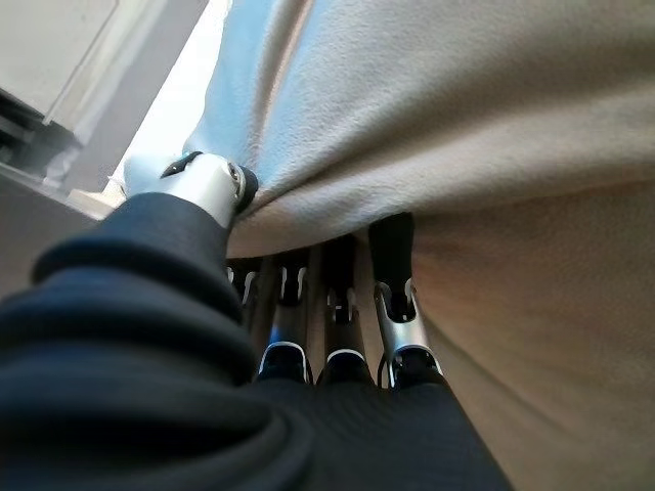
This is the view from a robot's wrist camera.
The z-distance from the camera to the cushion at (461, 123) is eleven centimetres.
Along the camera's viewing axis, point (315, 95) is eleven centimetres out.
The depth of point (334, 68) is eleven centimetres.
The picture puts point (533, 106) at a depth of ten centimetres.
